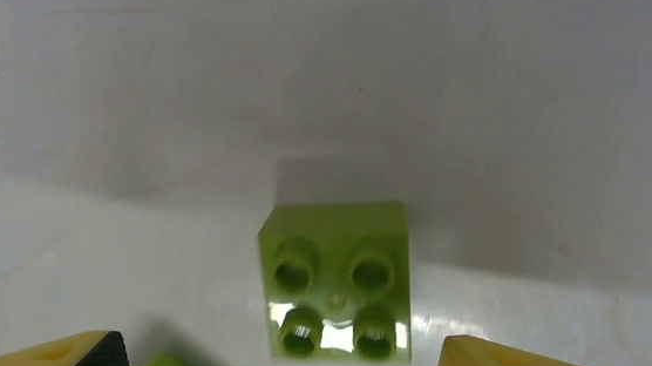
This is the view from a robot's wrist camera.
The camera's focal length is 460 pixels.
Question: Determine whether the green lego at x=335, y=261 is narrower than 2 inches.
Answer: Yes

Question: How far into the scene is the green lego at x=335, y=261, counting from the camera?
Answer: 97 millimetres

